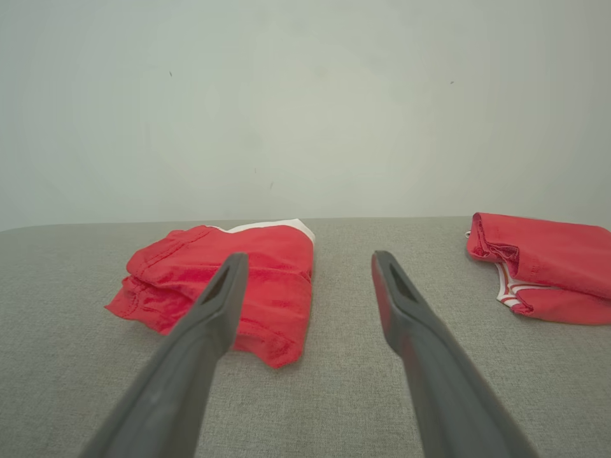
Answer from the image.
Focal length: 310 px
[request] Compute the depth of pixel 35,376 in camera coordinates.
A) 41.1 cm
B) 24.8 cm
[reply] B
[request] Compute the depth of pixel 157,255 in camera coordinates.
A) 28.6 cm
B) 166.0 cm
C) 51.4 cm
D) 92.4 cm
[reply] A
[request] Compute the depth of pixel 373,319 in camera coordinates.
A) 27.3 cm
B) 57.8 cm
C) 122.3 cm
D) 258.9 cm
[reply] A
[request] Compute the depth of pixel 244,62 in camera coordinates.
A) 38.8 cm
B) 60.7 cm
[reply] B
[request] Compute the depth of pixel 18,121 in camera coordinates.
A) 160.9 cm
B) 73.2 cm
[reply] B
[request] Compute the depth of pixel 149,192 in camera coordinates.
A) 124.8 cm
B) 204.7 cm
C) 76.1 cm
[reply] C
